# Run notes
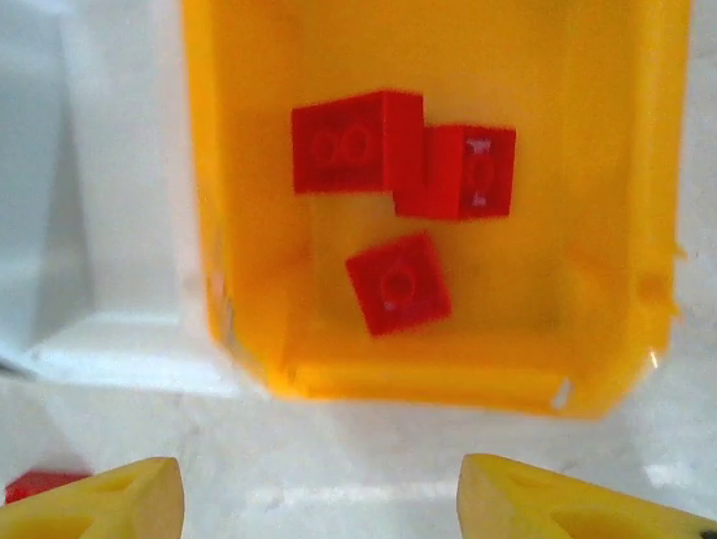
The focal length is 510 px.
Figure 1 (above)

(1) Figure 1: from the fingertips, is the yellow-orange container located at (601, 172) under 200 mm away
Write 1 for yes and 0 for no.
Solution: 1
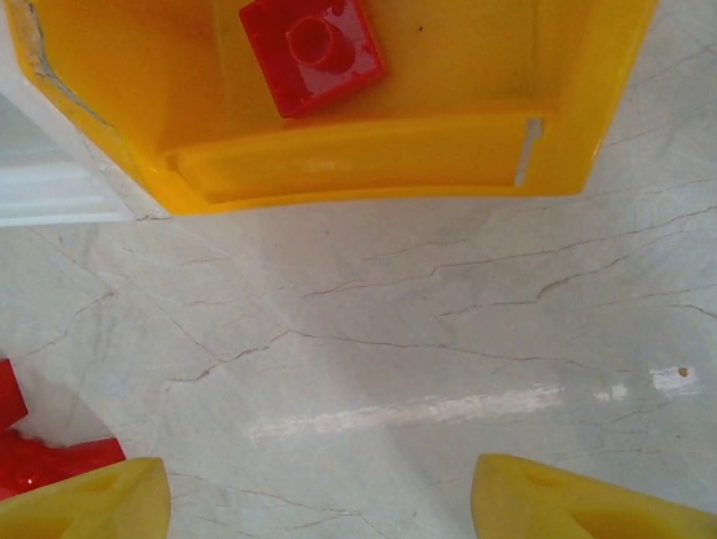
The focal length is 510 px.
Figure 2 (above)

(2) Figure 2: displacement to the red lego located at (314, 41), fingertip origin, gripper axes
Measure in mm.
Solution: In gripper coordinates, the offset from the fingertips to the red lego located at (314, 41) is 1 mm left, 72 mm up and 91 mm forward.
